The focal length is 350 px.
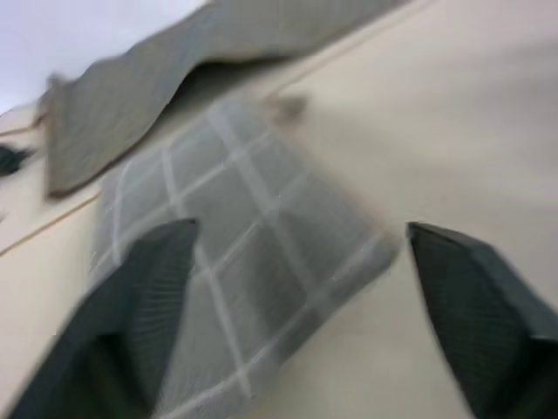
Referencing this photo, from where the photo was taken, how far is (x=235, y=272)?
0.138 meters

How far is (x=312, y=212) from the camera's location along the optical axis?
14.1cm

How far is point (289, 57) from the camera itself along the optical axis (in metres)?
0.323

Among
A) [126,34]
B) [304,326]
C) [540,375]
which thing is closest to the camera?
[540,375]

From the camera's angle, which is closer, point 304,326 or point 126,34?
point 304,326

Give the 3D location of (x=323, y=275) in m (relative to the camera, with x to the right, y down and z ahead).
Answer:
(0.016, 0.022, 0.120)

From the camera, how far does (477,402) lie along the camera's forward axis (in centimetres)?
6.9

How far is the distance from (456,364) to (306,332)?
5.1 cm

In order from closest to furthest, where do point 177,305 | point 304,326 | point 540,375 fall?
1. point 540,375
2. point 177,305
3. point 304,326

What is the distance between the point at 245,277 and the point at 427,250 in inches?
2.75

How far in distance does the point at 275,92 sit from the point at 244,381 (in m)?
0.227

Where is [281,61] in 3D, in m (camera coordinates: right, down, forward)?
(0.003, -0.141, 0.323)

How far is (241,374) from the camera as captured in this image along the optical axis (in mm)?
114

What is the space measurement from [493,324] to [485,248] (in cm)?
1.6

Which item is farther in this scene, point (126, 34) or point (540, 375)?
point (126, 34)

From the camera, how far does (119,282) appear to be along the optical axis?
0.213ft

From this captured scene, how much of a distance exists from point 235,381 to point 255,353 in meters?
0.011

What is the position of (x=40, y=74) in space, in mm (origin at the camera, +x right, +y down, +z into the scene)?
(-383, -221, 552)

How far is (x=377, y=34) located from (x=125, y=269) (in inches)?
11.62

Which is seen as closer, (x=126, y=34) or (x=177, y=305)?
(x=177, y=305)

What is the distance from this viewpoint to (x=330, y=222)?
0.134 meters

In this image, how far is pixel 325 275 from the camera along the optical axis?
0.120 m

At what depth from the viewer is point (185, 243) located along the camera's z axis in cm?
9.0
